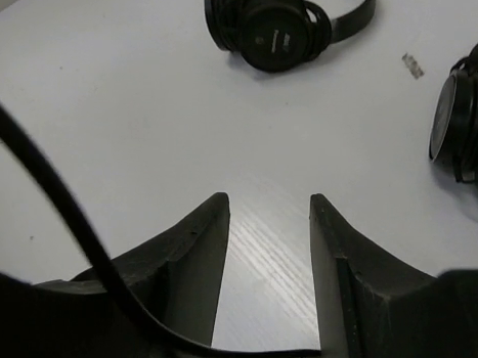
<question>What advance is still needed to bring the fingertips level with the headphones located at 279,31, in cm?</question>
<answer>about 22.5cm</answer>
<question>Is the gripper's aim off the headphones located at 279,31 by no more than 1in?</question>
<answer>no</answer>
